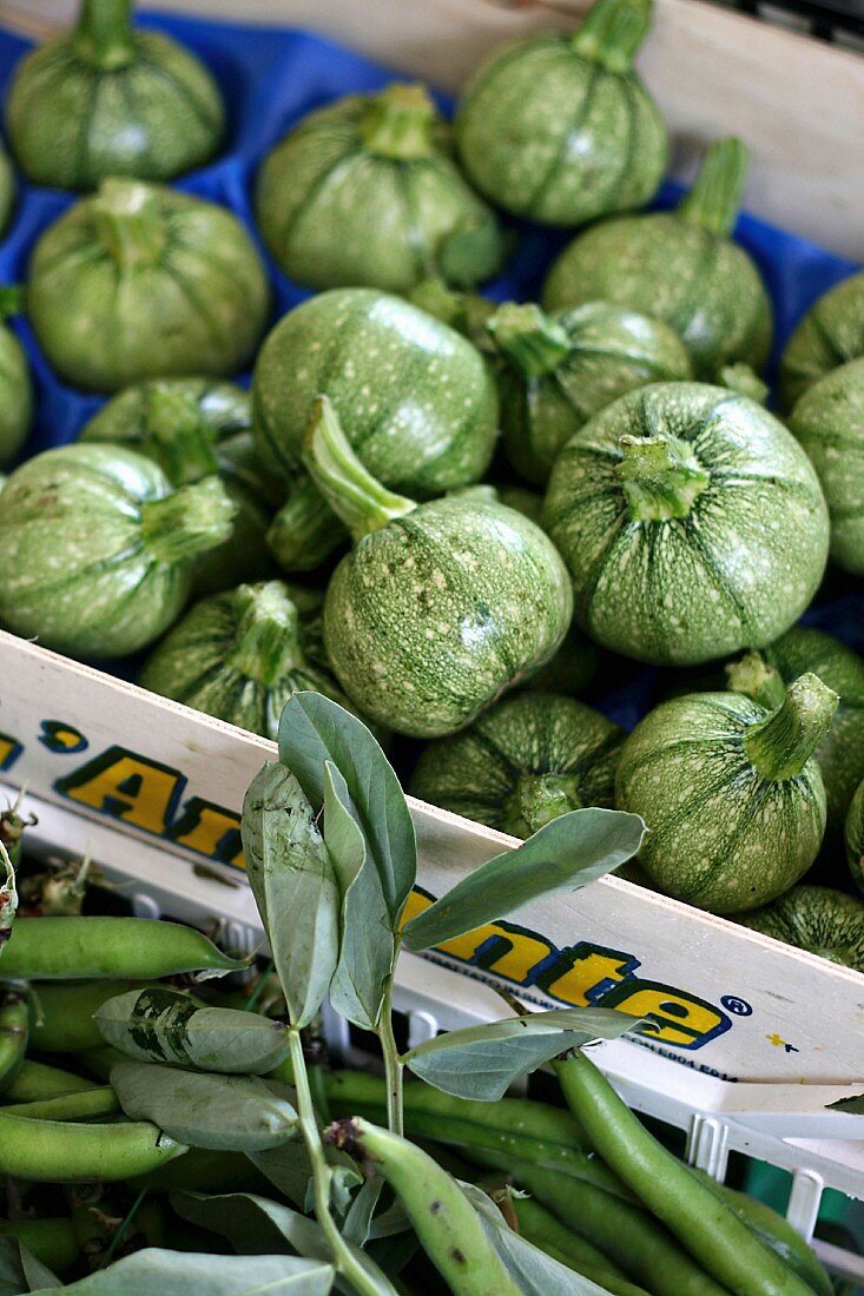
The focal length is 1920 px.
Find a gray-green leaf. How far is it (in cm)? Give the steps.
Pixel: (292, 888)
Opposite edges: (289, 703), (310, 1020)
Apparent size = √((310 - 289)² + (1020 - 703)²) = 318 px
Physical size ≈ 8.1 cm
Distance = focal length × physical size / apparent size = 1920 × 8.1 / 318 = 48.9 cm
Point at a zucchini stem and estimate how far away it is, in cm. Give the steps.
Pixel: (348, 477)
Opposite edges: (312, 405), (381, 528)
Apparent size = √((381 - 312)² + (528 - 405)²) = 141 px
Physical size ≈ 4.2 cm
Distance = focal length × physical size / apparent size = 1920 × 4.2 / 141 = 57.2 cm
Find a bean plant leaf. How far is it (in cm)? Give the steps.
Pixel: (356, 911)
Opposite edges: (330, 761), (371, 1027)
Apparent size = √((371 - 330)² + (1027 - 761)²) = 269 px
Physical size ≈ 7.0 cm
Distance = focal length × physical size / apparent size = 1920 × 7.0 / 269 = 50.0 cm
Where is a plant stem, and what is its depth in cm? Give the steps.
Pixel: (390, 1063)
Opposite edges: (387, 979), (397, 1132)
Apparent size = √((397 - 387)² + (1132 - 979)²) = 153 px
Physical size ≈ 3.9 cm
Distance = focal length × physical size / apparent size = 1920 × 3.9 / 153 = 48.9 cm
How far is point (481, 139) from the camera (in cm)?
71.5
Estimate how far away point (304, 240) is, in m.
0.723
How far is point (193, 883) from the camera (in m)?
0.608
